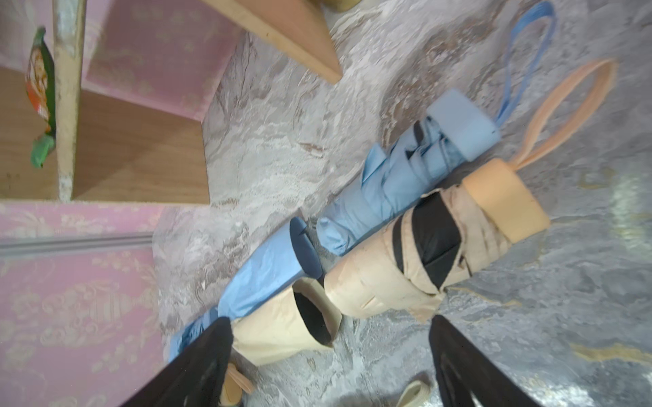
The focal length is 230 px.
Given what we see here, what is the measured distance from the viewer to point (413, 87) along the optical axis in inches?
8.18

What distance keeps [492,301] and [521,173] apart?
0.283ft

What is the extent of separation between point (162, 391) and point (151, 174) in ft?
1.58

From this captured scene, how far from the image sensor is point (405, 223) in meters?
0.16

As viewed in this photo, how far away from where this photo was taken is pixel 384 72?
0.23 m

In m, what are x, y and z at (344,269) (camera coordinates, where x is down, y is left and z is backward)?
(0.052, -0.015, -0.183)

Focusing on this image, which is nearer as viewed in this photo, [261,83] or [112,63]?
[261,83]

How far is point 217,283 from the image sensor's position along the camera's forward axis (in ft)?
1.51

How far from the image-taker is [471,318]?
172mm

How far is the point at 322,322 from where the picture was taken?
0.26m

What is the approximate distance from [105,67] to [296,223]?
0.46 meters

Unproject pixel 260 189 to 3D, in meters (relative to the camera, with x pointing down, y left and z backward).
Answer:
(-0.016, 0.106, -0.369)

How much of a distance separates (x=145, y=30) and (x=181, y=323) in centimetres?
61.0

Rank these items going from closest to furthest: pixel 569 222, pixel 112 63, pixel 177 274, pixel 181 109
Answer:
pixel 569 222 < pixel 112 63 < pixel 181 109 < pixel 177 274

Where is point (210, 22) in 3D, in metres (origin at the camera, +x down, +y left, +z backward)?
(-0.312, 0.219, -0.430)

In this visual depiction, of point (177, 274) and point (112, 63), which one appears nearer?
point (112, 63)

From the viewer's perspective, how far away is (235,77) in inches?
17.35

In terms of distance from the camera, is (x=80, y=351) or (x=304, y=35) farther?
(x=80, y=351)

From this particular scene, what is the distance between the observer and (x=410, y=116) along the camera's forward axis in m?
0.21

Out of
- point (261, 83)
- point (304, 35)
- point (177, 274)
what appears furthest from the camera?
point (177, 274)

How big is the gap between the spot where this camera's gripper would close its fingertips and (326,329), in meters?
0.18

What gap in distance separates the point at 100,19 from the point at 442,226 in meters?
0.57

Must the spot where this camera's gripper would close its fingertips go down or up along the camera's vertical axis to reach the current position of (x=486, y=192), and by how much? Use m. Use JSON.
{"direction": "up", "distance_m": 0.054}

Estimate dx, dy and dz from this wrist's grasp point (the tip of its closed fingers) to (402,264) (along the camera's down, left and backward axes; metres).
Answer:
(-0.009, -0.051, -0.060)

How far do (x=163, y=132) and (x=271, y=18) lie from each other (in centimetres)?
41.1

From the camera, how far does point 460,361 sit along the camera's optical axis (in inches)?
2.86

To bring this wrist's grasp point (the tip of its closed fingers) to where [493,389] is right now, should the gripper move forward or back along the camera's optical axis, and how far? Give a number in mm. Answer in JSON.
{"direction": "back", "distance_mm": 35}
